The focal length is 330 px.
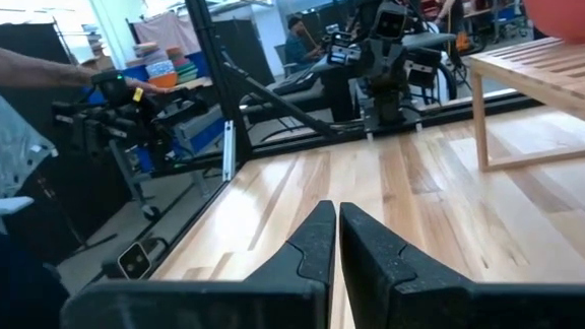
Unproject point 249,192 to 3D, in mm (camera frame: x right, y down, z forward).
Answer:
(-82, 54, 641)

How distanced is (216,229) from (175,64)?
2.27m

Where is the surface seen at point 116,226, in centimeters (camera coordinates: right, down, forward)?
(-143.6, 50.9, 275.0)

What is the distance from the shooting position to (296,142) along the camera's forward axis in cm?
80.0

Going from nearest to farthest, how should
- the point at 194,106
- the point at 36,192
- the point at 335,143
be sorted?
the point at 335,143 < the point at 194,106 < the point at 36,192

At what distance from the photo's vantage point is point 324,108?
43.83 inches

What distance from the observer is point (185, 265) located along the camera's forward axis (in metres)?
0.46

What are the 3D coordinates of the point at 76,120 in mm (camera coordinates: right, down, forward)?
(-456, -94, 711)

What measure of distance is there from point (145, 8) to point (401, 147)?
4095 mm

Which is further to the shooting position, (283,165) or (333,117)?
(333,117)

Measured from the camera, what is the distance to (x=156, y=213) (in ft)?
9.11

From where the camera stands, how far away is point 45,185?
2527 millimetres

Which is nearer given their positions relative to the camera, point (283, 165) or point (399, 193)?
point (399, 193)

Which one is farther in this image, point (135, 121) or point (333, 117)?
point (333, 117)

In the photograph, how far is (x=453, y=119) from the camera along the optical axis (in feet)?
2.28

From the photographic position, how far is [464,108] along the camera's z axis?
0.72m

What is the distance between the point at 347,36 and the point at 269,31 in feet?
12.71

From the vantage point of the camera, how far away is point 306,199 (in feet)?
1.80

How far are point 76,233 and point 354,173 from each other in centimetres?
280.2

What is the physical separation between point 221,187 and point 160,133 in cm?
28.0

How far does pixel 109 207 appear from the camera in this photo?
3.01 meters

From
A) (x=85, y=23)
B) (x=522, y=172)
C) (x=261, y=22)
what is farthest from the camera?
(x=261, y=22)

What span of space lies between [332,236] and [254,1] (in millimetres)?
4457
